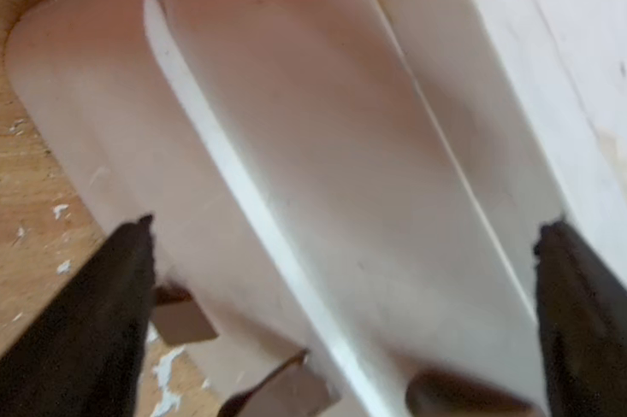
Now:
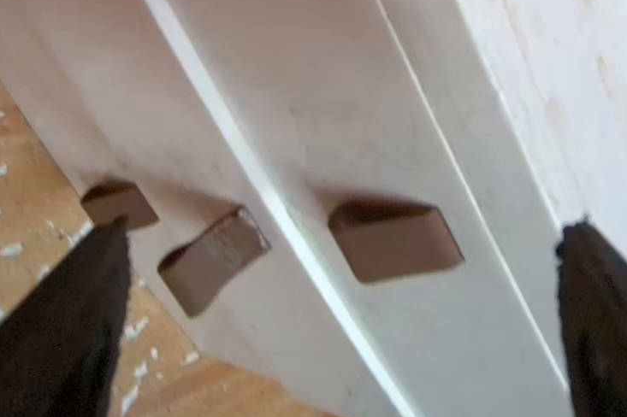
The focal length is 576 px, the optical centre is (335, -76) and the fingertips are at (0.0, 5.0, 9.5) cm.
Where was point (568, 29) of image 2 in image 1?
out of view
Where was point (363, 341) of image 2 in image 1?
out of view
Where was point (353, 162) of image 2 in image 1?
[435, 334]
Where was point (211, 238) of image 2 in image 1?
[275, 387]
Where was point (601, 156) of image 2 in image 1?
out of view
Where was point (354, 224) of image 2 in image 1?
[438, 408]
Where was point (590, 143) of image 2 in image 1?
out of view
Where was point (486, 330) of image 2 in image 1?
out of view
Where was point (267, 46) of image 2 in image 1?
[334, 195]
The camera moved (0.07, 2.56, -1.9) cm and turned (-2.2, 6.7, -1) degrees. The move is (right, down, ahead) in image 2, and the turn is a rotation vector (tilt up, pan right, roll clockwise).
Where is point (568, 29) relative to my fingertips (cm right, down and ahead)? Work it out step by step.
In image 1: out of view, so can't triangulate
Depth: about 20.2 cm
Right of the camera: about 8.2 cm
Down from the camera: about 3.5 cm
Offset = (right, down, depth) - fingertips = (8.2, 3.5, 20.2) - (0.0, 5.0, 9.5) = (8.2, -1.5, 10.7) cm
Between the fingers? no
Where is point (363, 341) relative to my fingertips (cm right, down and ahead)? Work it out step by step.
In image 1: out of view, so can't triangulate
Depth: about 21.0 cm
Right of the camera: about 1.0 cm
Down from the camera: about 14.3 cm
Offset = (right, down, depth) - fingertips = (1.0, 14.3, 21.0) - (0.0, 5.0, 9.5) = (1.0, 9.3, 11.5) cm
Between the fingers? no
